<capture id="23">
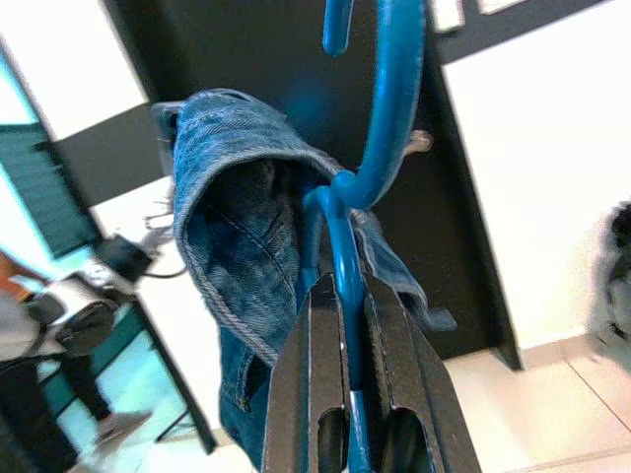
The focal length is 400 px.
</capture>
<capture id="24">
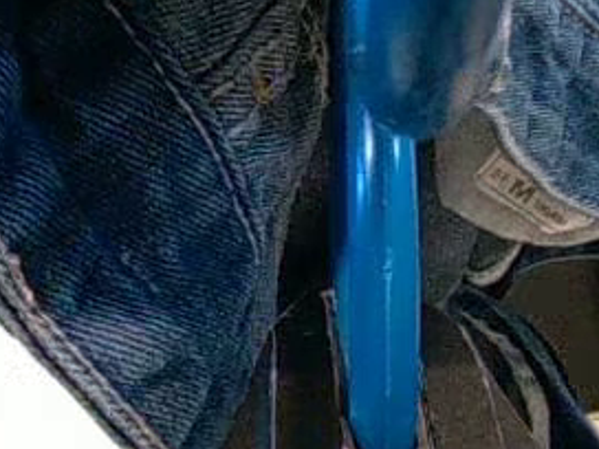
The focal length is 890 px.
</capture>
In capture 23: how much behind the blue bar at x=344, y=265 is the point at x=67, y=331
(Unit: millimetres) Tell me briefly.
My estimate is 285 mm.
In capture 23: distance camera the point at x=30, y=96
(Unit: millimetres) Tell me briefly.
Looks like 1037 mm.
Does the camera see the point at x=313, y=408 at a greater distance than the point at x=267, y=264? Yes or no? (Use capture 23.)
no
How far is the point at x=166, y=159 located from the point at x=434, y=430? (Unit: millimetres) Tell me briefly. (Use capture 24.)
Best guess: 54 mm.
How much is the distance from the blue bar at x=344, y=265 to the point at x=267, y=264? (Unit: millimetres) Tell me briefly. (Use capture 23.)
About 65 mm.
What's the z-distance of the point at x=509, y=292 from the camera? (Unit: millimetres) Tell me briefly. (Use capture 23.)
About 1098 mm.
